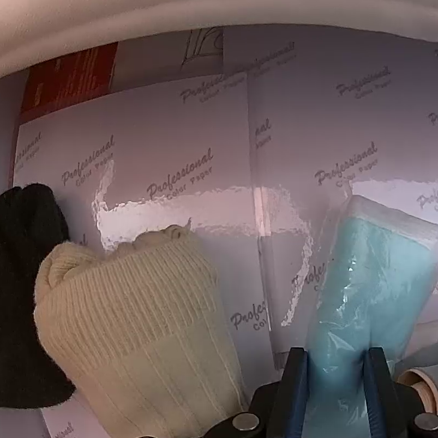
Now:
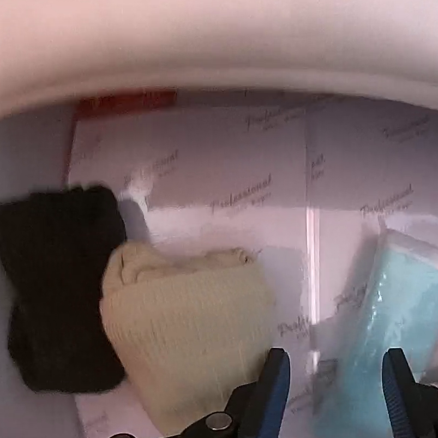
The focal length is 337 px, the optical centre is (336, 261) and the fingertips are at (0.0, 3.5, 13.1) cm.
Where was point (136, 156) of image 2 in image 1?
[74, 150]
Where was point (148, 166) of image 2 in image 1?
[85, 158]
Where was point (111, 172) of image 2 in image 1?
[51, 170]
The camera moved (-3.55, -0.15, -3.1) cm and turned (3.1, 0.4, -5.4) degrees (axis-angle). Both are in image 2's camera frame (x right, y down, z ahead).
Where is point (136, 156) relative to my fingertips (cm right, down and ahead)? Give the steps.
Match in image 1: (74, 150)
Lens distortion: too large to triangulate
Depth by eye: about 17.1 cm
Right of the camera: about -12.1 cm
Down from the camera: about -6.4 cm
Offset = (right, down, depth) - fingertips = (-12.1, -6.4, 17.1) - (0.0, 3.5, 13.1) = (-12.1, -9.9, 4.0) cm
Between the fingers? no
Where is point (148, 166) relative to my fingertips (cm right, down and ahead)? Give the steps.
Match in image 1: (85, 158)
Lens distortion: too large to triangulate
Depth by eye: about 17.3 cm
Right of the camera: about -11.3 cm
Down from the camera: about -5.7 cm
Offset = (right, down, depth) - fingertips = (-11.3, -5.7, 17.3) - (0.0, 3.5, 13.1) = (-11.3, -9.2, 4.2) cm
Between the fingers? no
